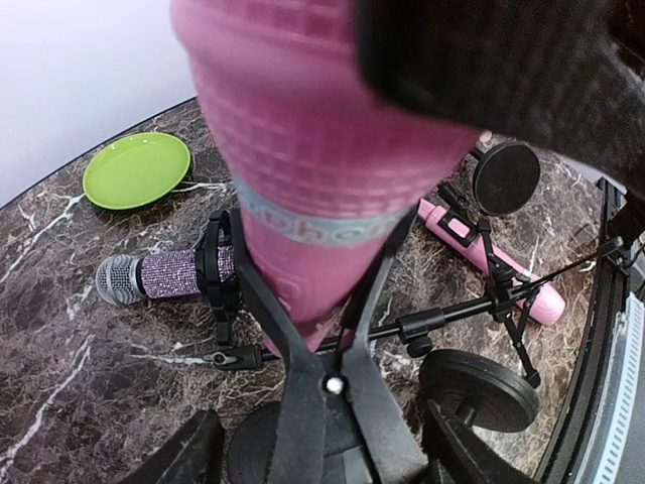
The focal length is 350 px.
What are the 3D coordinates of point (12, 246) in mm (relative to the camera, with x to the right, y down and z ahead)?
(-385, 4, 324)

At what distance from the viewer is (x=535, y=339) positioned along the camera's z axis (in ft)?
1.114

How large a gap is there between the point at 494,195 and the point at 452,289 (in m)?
0.163

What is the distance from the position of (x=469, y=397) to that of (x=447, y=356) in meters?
0.039

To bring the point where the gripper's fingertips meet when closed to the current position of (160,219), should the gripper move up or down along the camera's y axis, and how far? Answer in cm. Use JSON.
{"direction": "up", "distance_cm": 8.3}

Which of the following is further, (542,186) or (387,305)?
(542,186)

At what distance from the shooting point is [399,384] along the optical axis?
299 millimetres

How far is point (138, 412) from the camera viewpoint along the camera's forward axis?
25.1 cm

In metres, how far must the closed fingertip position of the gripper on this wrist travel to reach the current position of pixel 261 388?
0.209

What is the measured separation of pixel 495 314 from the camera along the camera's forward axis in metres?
0.282

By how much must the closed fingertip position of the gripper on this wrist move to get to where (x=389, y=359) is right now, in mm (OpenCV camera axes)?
(70, 57, 221)

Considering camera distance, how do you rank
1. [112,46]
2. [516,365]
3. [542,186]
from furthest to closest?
[542,186]
[112,46]
[516,365]

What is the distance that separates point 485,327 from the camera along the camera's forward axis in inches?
13.54

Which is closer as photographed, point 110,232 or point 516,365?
point 516,365

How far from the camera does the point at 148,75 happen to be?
47.4 cm

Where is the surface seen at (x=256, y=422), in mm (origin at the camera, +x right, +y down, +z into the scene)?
(-48, 150, 261)

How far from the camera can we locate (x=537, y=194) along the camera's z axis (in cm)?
50.8

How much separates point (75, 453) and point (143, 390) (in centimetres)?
9.3

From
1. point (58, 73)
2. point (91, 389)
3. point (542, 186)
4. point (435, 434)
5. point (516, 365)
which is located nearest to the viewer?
point (435, 434)

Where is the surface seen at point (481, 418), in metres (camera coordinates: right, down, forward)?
(0.133, 0.140, 0.230)

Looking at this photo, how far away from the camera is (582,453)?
0.252m

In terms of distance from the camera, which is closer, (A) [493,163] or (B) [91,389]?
(B) [91,389]

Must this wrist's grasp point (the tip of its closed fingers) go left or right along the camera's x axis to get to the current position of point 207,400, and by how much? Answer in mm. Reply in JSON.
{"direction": "left", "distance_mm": 95}

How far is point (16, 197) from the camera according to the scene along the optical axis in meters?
0.374

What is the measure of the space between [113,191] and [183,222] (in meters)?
0.112

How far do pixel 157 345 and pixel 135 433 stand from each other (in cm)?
8.6

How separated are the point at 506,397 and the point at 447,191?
0.277 meters
